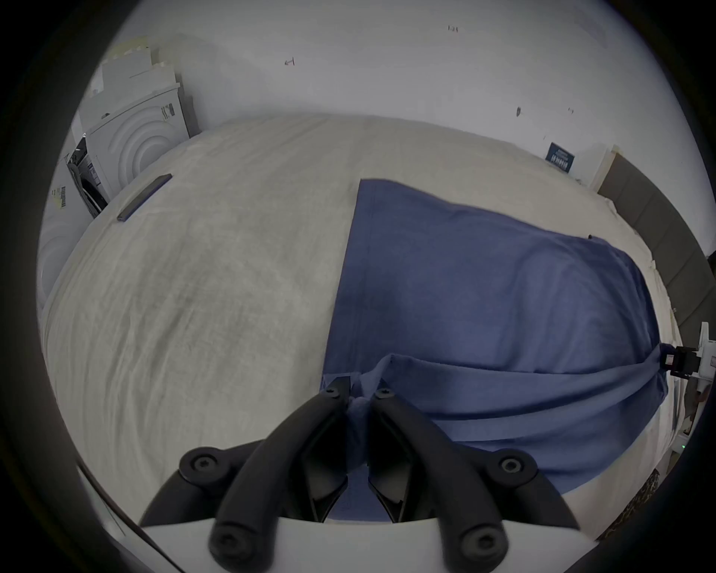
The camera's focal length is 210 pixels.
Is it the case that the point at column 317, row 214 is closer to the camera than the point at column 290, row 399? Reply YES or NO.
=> NO
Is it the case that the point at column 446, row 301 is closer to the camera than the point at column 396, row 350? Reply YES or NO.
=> NO
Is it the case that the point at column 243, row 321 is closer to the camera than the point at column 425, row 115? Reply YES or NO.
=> YES
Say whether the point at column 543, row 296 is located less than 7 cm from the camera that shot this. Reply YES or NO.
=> NO
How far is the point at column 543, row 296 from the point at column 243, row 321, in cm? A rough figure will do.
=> roughly 28 cm
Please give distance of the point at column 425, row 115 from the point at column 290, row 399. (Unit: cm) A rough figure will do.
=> roughly 100 cm
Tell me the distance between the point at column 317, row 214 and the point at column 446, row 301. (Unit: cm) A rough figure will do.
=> roughly 15 cm
